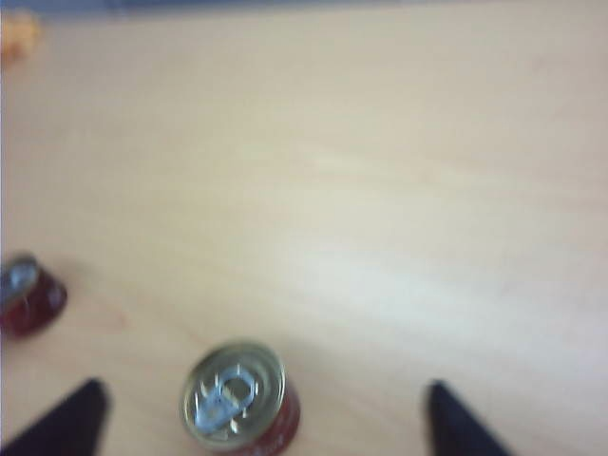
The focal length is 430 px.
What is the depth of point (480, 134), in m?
0.386
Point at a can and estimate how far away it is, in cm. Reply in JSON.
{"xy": [239, 399], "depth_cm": 21.3}
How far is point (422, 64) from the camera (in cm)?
50.0
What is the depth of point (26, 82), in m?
0.750
